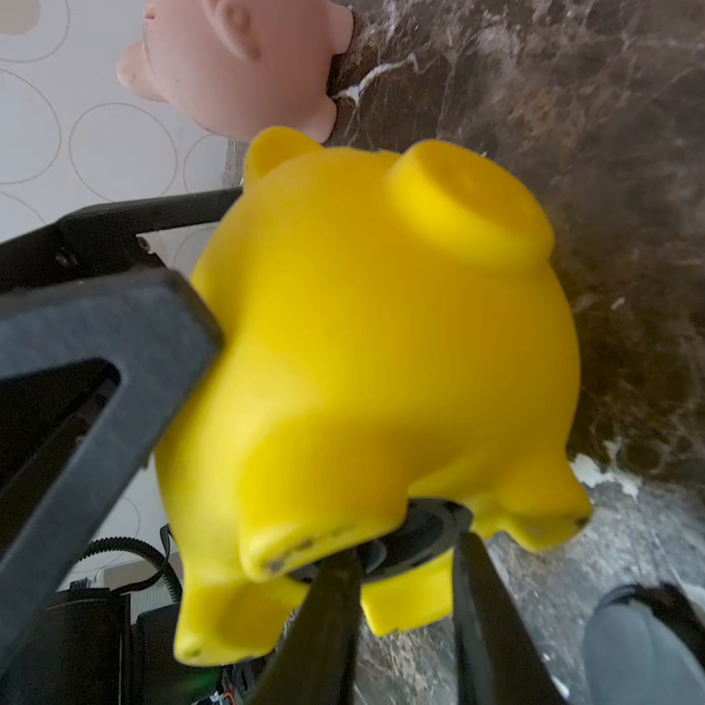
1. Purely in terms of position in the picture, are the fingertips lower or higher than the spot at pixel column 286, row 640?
higher
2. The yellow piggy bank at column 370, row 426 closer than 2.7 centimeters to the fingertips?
no
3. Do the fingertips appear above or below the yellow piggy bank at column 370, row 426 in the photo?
below
